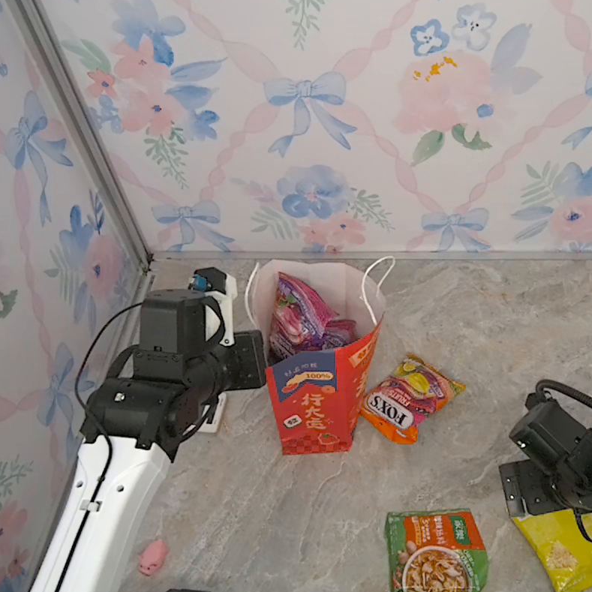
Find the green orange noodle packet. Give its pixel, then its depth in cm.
(433, 554), 83.3 cm
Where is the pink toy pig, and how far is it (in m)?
(151, 560), 0.815 m
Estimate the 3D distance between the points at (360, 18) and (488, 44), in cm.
21.3
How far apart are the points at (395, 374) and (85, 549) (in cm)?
65.7
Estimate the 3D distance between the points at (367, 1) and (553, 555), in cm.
88.5
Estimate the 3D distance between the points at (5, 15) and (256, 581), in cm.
91.5
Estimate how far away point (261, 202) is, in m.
1.161
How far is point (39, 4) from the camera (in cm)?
85.9
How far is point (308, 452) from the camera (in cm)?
93.3
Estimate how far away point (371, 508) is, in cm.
88.5
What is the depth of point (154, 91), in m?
0.972
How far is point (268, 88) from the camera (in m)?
0.978
